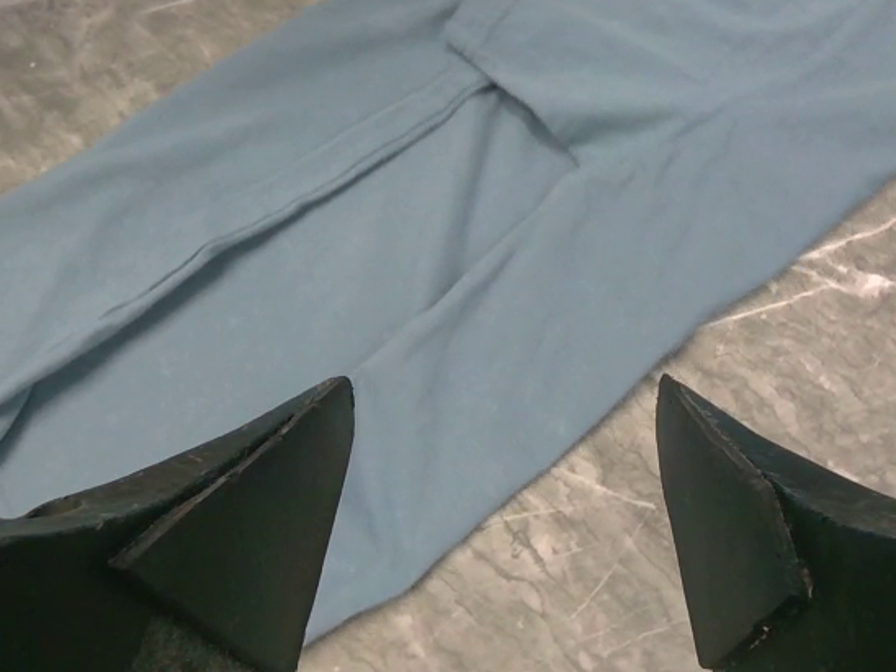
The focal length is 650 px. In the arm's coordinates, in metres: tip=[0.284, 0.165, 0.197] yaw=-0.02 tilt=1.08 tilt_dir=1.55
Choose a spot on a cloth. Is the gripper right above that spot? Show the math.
Cloth: pixel (470, 192)
Spot straight below the gripper: (518, 424)
Gap right in the image ~ -0.027 m
Gap up in the image ~ 0.125 m
Image right, in the arm's axes = (cos(yaw), sin(yaw)) = (cos(-0.02), sin(-0.02)) = (1.000, -0.020)
Image up, in the arm's axes = (-sin(yaw), cos(yaw)) = (0.020, 1.000)
Move = gap right * image right + gap up * image up = -0.027 * (1.000, -0.020) + 0.125 * (0.020, 1.000) = (-0.025, 0.126) m
Goal = tip + move = (0.284, 0.165) + (-0.025, 0.126) = (0.259, 0.291) m
Length of the move = sqrt((-0.025)**2 + 0.126**2) = 0.128 m
Lined up (within 0.02 m)? 0.128 >= 0.02, so no
